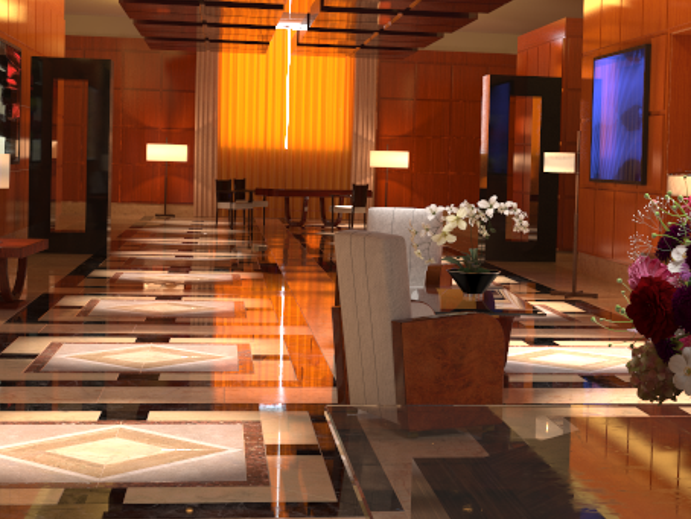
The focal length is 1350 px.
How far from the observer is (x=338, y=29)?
21.0m

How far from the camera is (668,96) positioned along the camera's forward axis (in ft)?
43.1

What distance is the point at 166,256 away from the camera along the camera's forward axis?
17461mm

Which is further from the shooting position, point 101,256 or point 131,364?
point 101,256

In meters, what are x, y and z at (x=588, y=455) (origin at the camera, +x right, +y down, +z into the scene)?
(0.47, 0.38, 2.61)

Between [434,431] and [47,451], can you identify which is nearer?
[434,431]

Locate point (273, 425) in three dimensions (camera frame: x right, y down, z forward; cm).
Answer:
(-35, 81, 665)

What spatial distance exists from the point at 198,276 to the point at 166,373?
6.61 m

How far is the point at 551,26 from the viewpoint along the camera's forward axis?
20.6 meters

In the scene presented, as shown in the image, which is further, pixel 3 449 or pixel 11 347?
pixel 11 347

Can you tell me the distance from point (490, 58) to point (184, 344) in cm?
2109

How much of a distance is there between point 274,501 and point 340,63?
80.0 feet

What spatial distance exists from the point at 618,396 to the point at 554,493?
5.49 m

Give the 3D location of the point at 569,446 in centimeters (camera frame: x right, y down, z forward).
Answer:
(45, 37, 269)

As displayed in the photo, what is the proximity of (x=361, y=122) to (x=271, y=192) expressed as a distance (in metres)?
5.76

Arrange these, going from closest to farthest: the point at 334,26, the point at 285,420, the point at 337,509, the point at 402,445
1. the point at 402,445
2. the point at 337,509
3. the point at 285,420
4. the point at 334,26

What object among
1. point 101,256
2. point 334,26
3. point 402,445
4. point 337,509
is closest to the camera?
point 402,445

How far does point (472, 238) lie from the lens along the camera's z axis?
76.8ft

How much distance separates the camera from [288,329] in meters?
10.3

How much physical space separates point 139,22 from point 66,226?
15.8 feet

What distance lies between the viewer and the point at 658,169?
13.3m

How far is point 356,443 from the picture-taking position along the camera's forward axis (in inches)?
106

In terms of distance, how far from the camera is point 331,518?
4.96 meters
